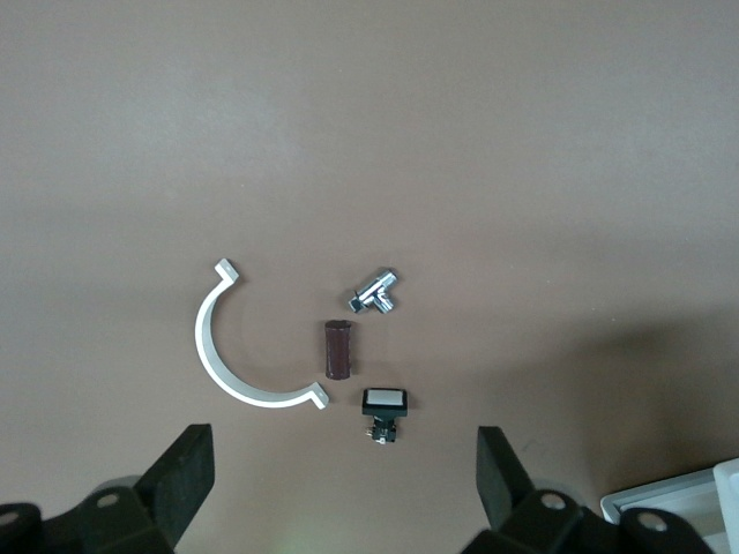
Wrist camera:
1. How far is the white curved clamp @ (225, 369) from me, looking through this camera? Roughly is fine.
Estimated at 52 cm.
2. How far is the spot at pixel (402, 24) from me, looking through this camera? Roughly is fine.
Estimated at 43 cm.
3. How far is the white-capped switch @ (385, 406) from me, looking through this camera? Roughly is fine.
Estimated at 49 cm.
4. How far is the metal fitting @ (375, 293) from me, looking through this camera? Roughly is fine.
Estimated at 47 cm.
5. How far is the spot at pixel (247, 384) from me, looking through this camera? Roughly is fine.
Estimated at 53 cm.
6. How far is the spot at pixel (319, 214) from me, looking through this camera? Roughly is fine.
Estimated at 48 cm.
